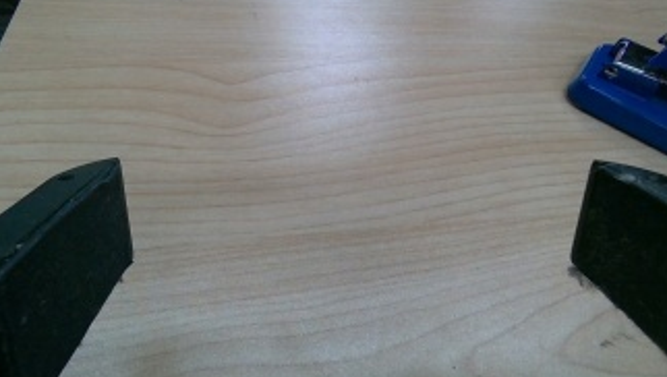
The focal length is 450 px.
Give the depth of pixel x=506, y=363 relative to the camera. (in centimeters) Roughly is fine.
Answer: It's about 12 cm away.
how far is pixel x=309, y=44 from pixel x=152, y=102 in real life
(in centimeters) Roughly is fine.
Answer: Around 8 cm, point to point.
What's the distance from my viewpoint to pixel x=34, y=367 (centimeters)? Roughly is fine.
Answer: Somewhere near 6 cm.
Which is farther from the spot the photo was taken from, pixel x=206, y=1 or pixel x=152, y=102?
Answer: Farther: pixel x=206, y=1
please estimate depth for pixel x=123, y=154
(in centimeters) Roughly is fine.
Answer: About 14 cm.
